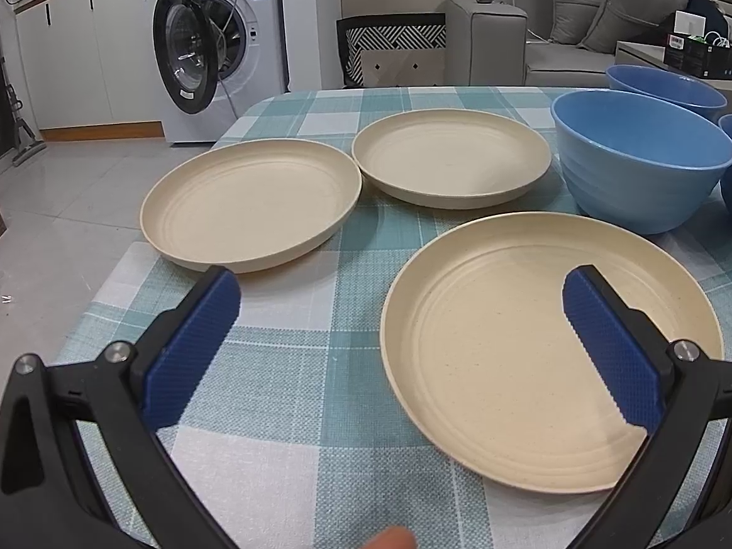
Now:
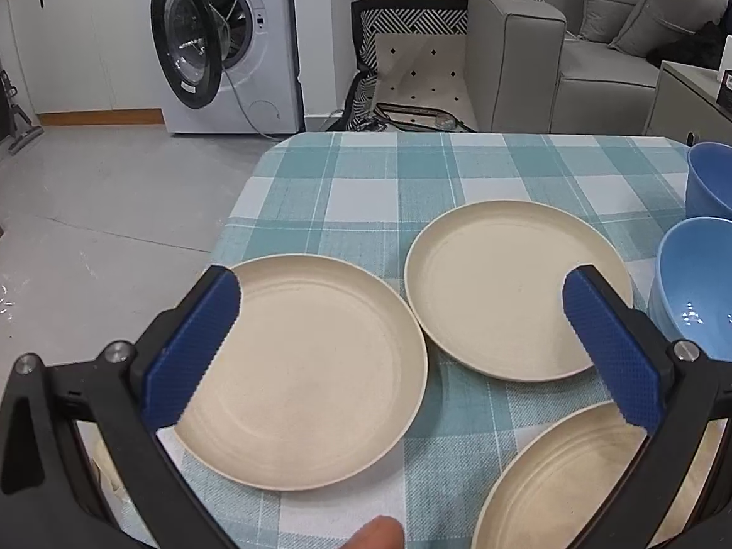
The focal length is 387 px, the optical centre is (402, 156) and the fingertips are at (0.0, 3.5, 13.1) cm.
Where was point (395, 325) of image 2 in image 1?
[342, 179]
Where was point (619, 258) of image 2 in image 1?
[546, 145]
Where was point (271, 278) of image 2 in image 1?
[241, 161]
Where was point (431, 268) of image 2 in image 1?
[380, 149]
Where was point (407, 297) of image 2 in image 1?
[353, 157]
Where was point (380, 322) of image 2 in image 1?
[331, 180]
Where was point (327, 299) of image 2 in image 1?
[287, 170]
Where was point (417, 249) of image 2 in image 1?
[368, 133]
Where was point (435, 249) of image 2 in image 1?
[384, 138]
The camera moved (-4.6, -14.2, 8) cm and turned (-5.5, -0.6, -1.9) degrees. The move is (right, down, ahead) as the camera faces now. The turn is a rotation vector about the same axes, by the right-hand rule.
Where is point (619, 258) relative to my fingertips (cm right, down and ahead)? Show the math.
In image 1: (546, 145)
Lens distortion: too large to triangulate
Depth: about 30.0 cm
Right of the camera: about 19.5 cm
Down from the camera: about 9.2 cm
From the fingertips = (right, down, depth) - fingertips = (19.5, 9.2, 30.0) - (0.0, 3.5, 13.1) = (19.5, 5.7, 16.9) cm
If I closed now, would that point be between the fingertips? no
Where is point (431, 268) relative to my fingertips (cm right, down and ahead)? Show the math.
In image 1: (380, 149)
Lens distortion: small
With the camera's turn undone = (380, 149) rotated by (5.5, 0.6, 1.9) degrees = (385, 111)
Parallax in y = 111 - 268 = -157 px
Pixels from centre = 111 - 156 = -45 px
Depth = (focal length * move down - pixels from centre * move ahead) / parallax = (387 * (-14.2) - (-45) * 8) / (-157) = (-5495.4 - (-360)) / (-157) = -5135.4 / (-157) = 32.7 cm
Right of the camera: about 2.5 cm
Down from the camera: about 9.8 cm
From the fingertips = (right, down, depth) - fingertips = (2.5, 9.8, 32.7) - (0.0, 3.5, 13.1) = (2.5, 6.3, 19.6) cm
If I closed now, would that point be between the fingertips? no
